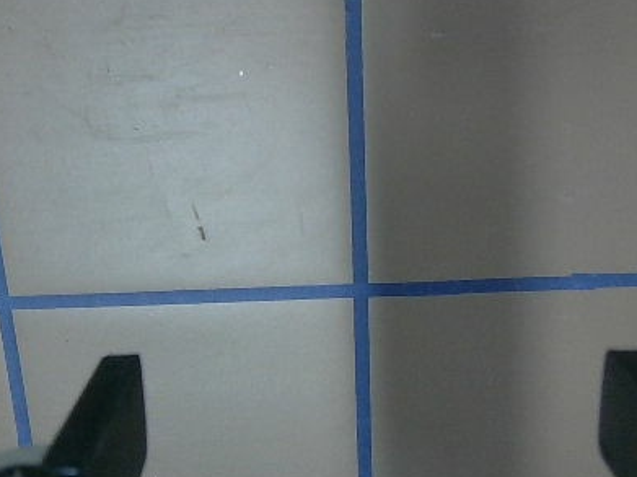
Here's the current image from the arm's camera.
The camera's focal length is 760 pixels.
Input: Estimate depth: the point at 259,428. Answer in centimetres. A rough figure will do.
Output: roughly 54 centimetres
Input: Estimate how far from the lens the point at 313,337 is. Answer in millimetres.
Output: roughly 519 millimetres
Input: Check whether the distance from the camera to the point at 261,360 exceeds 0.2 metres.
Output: yes
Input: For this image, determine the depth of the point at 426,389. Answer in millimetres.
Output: roughly 531 millimetres
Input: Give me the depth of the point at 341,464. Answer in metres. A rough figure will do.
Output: roughly 0.55 metres
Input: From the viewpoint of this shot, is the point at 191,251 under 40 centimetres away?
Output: no
